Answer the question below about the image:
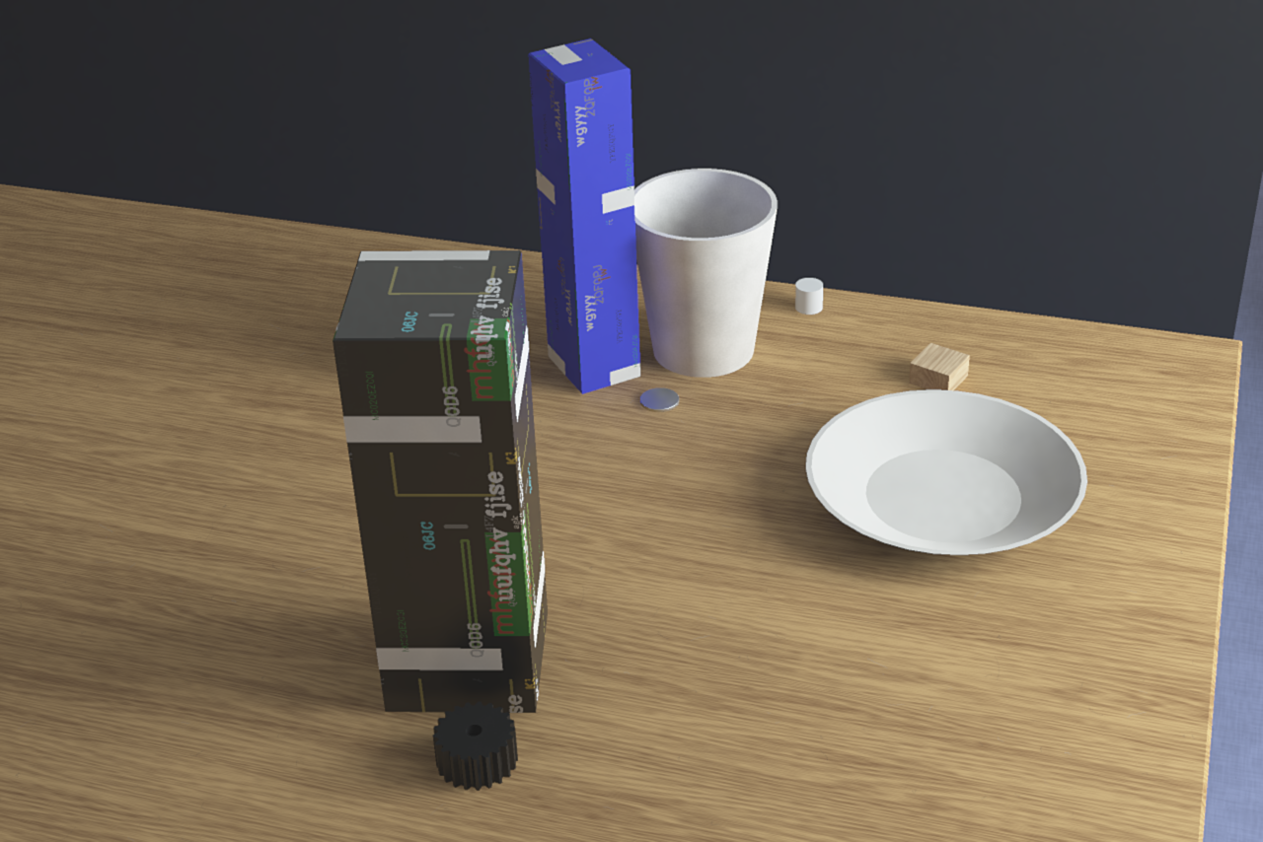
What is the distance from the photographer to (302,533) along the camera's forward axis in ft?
3.355

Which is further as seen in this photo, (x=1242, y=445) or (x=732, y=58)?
(x=1242, y=445)

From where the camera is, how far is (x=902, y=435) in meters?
1.063

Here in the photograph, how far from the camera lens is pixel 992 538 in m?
0.989

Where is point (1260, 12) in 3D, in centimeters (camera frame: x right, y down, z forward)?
(45.4, -29.5, 139.0)

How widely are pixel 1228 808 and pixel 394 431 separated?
127.4cm

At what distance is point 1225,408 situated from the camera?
3.580 feet

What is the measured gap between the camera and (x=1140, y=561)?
0.982m

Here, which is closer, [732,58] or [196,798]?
[196,798]

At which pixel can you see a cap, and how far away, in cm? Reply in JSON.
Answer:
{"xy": [809, 296], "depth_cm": 118.0}

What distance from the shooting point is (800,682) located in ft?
3.005

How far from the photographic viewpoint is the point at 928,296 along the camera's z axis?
1.602 meters

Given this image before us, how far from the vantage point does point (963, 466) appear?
1.047 metres

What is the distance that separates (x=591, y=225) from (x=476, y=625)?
0.281 metres

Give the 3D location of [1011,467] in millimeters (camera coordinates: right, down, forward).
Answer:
(206, 25, 1042)

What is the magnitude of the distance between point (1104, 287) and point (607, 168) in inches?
25.14

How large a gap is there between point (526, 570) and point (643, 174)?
80.5 centimetres

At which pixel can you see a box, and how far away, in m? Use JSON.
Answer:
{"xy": [445, 475], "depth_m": 0.826}

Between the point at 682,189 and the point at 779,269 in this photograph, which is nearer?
the point at 682,189
